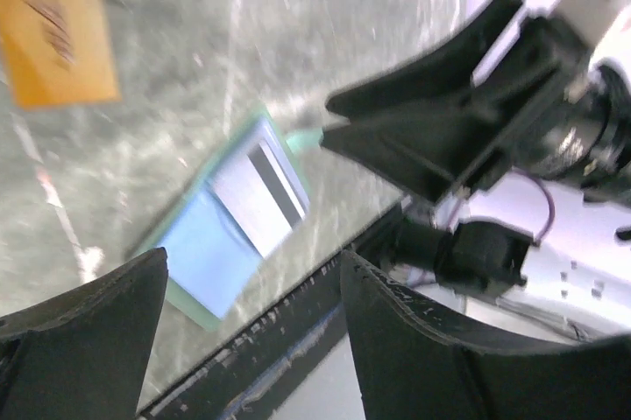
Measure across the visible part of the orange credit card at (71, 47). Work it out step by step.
True size ≈ 5.2 cm
Edges: (3, 54), (109, 44)
Size in pixels = √((109 − 3)² + (54 − 44)²) = 106 px
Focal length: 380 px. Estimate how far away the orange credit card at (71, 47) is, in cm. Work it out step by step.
Depth = focal length × true size ÷ size in pixels = 380 × 5.2 ÷ 106 = 18.6 cm
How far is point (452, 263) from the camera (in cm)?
43.1
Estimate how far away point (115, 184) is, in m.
0.231
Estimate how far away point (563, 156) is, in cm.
20.5
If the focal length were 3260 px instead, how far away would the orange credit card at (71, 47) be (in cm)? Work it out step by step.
Depth = focal length × true size ÷ size in pixels = 3260 × 5.2 ÷ 106 = 159.9 cm
